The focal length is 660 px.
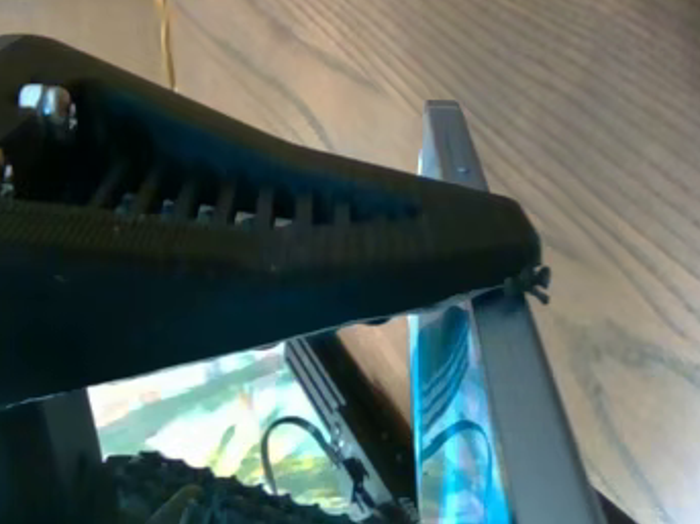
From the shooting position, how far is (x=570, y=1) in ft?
0.696

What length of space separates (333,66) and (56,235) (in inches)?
13.18

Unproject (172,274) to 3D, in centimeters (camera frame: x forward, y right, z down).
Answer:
(6.2, -1.7, 0.1)

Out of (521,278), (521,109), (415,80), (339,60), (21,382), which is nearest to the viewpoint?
(21,382)

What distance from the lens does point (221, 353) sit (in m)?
0.067

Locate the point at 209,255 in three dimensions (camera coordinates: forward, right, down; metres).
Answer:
(0.064, -0.014, -0.001)

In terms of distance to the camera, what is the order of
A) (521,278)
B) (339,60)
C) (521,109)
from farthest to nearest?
1. (339,60)
2. (521,109)
3. (521,278)

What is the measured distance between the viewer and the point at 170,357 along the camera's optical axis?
0.065 metres

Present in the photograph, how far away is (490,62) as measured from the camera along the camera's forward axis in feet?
0.832

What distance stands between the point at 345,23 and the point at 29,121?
0.972ft

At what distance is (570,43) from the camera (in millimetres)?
217

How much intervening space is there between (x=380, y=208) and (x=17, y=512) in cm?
7.5

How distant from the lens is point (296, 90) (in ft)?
1.410

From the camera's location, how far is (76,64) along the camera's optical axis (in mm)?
90

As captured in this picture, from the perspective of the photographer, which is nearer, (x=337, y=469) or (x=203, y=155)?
(x=203, y=155)

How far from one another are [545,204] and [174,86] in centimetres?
58.2

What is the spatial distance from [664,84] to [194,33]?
0.509 metres

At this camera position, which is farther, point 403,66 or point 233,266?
point 403,66

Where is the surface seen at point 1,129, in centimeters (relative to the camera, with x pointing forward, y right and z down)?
(7.3, -3.8, -1.4)

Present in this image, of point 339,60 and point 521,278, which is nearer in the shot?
point 521,278

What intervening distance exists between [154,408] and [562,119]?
937 mm

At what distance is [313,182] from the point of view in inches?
3.35

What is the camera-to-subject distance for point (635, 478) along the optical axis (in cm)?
23.8
